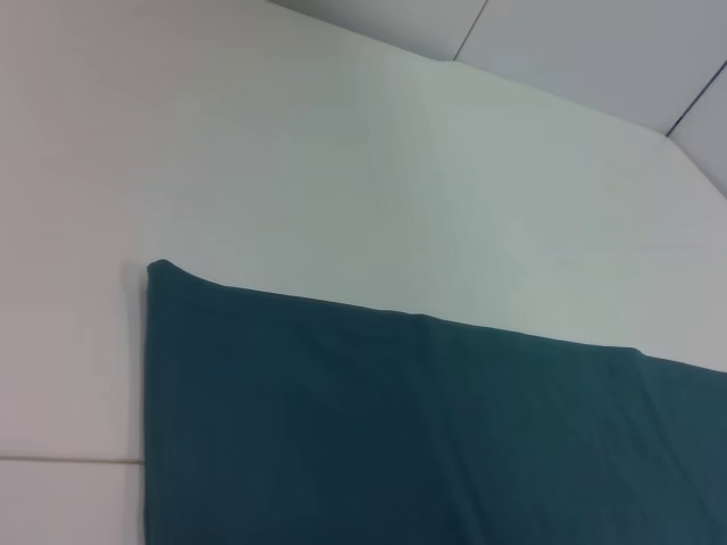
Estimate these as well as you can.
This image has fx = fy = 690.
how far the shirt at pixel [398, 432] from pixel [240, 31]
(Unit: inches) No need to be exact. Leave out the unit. 17
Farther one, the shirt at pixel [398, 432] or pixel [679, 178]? pixel [679, 178]
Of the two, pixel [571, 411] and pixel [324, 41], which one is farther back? pixel [324, 41]
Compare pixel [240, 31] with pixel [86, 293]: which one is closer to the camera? pixel [86, 293]
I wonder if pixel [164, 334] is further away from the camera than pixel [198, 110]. nope
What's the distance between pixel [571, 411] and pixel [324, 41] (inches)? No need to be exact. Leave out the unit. 18
